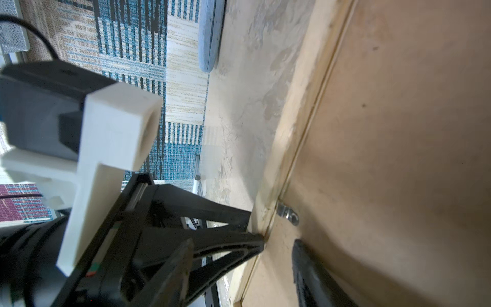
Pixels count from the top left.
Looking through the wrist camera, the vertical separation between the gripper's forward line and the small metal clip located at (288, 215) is 0.006 meters up.
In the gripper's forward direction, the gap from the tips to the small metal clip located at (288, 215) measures 0.017 meters.
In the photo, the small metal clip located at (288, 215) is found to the right of the gripper.
